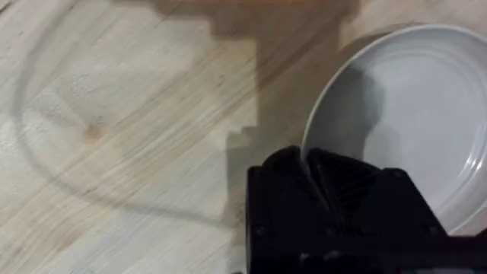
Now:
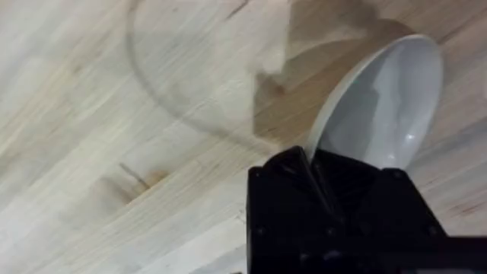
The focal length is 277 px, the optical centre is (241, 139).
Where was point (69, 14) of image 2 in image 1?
out of view
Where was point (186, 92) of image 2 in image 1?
out of view
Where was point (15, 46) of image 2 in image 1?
out of view
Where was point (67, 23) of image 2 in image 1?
out of view
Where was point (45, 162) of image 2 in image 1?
out of view
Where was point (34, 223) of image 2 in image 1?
out of view
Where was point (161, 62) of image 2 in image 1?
out of view
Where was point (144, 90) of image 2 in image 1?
out of view
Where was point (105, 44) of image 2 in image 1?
out of view
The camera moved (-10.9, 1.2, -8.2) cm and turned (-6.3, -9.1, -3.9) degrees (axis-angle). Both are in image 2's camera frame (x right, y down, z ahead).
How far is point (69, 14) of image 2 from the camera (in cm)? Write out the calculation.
In image 1: out of view, so can't triangulate
Estimated depth ≈ 26.7 cm
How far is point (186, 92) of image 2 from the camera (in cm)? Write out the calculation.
In image 1: out of view, so can't triangulate
Estimated depth ≈ 28.9 cm
